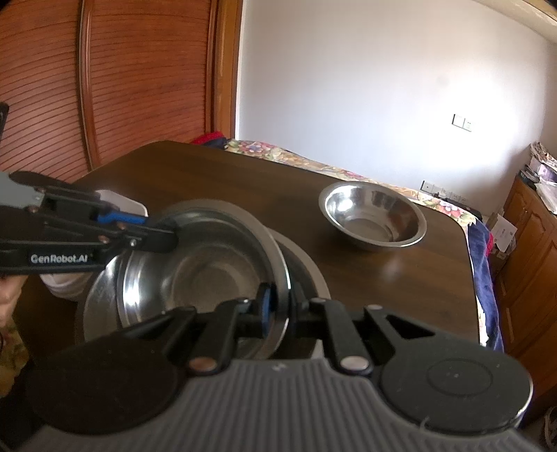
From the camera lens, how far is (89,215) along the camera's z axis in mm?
155

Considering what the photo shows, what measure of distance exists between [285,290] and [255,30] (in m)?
2.370

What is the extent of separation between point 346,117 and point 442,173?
867mm

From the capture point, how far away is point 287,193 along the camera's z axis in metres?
0.358

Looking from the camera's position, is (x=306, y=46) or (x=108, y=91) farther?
(x=306, y=46)

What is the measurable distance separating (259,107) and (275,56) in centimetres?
50.2

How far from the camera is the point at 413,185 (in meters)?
1.821

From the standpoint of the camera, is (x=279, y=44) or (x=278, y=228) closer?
(x=278, y=228)

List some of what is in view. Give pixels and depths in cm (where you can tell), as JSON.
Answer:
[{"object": "larger steel bowl", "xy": [101, 295], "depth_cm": 13.5}, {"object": "white dish", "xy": [122, 205]}, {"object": "wooden sliding door", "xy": [139, 87], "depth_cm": 80.1}, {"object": "floral cover", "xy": [313, 167]}]

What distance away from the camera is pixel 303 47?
5.450ft

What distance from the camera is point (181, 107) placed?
3.485 feet

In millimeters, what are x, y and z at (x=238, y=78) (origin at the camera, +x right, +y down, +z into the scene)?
(-395, -1366, 2031)

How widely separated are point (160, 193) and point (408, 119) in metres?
1.831

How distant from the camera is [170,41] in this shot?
31.89 inches

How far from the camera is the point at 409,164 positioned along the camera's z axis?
176.3 cm

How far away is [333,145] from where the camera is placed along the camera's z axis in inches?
78.67

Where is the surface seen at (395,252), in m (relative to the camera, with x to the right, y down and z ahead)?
(0.131, 0.029, 0.272)

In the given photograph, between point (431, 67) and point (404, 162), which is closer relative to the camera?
point (431, 67)
